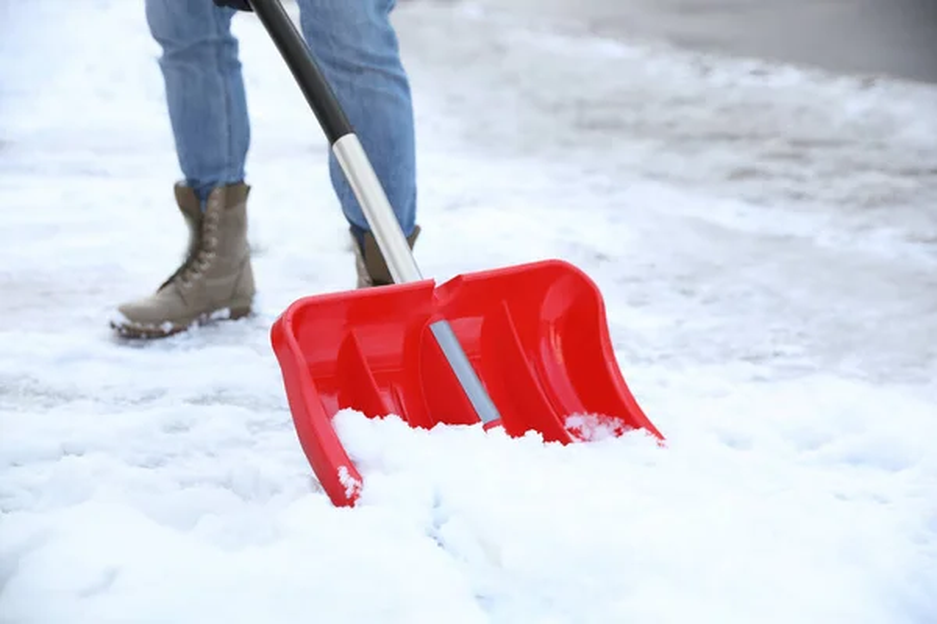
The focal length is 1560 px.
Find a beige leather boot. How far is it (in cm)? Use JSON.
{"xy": [200, 270], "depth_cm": 256.8}
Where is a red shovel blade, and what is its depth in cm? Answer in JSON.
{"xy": [416, 376], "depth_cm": 203.6}
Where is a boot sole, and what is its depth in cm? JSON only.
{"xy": [178, 328], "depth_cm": 256.9}
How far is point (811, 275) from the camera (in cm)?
291.3
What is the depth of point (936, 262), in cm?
294.9
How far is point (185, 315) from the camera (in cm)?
257.1
